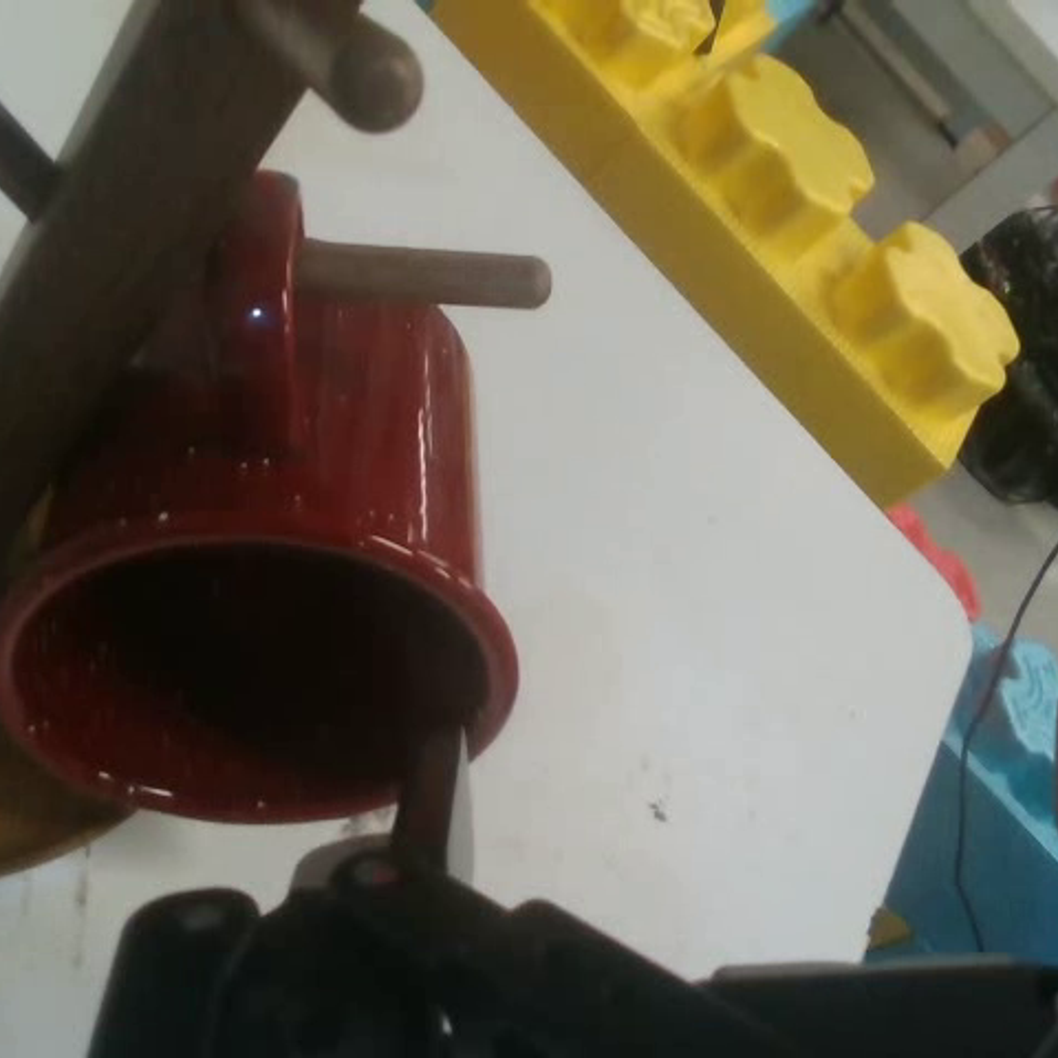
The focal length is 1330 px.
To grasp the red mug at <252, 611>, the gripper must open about 94 mm.
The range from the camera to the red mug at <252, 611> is 326 mm.
